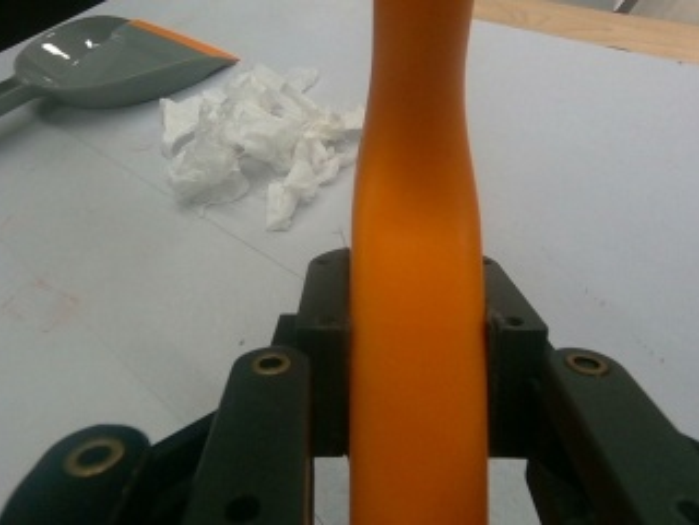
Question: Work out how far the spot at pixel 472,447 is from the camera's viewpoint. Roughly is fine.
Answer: Around 7cm.

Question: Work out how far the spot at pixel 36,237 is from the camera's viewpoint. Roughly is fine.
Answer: Around 31cm.

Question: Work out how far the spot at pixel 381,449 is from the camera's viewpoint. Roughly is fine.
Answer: Around 7cm.

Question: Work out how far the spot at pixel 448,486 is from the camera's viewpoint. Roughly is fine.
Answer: Around 7cm.

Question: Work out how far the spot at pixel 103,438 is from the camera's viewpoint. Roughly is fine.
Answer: Around 6cm.

